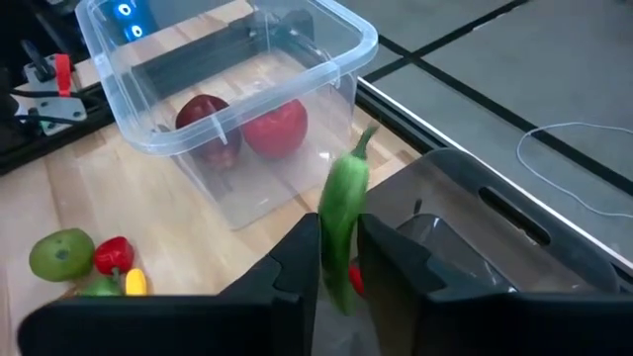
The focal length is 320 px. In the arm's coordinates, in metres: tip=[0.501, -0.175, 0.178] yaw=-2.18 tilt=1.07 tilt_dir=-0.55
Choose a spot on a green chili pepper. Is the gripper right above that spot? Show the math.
Green chili pepper: at (344, 214)
Spot straight below the gripper: (345, 230)
Error right in the image ≈ 0.000 m
Error up in the image ≈ 0.004 m
Image right, in the arm's axes = (cos(yaw), sin(yaw)) = (cos(-2.18), sin(-2.18)) = (-0.572, -0.820)
Image up, in the arm's axes = (-sin(yaw), cos(yaw)) = (0.820, -0.572)
Move = error right × image right + error up × image up = 0.000 × (-0.572, -0.820) + 0.004 × (0.820, -0.572) = (0.003, -0.002) m
Target = tip + move = (0.501, -0.175) + (0.003, -0.002) = (0.504, -0.177) m
Length of the move = √(0.003² + (-0.002)²) = 0.004 m
Lined up (within 0.02 m)? 0.004 < 0.02, so yes
